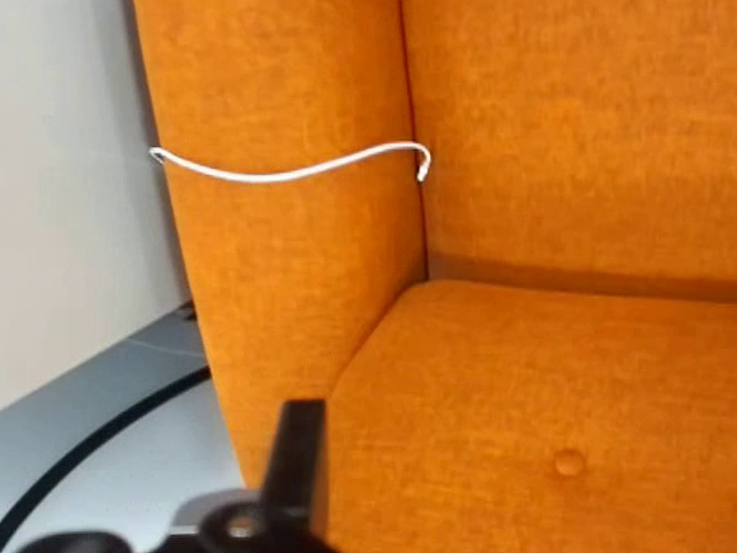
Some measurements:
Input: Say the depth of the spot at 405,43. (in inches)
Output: 35.6 in
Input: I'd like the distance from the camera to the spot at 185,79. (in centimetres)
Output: 81.9 cm
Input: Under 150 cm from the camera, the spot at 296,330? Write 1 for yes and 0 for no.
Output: 1
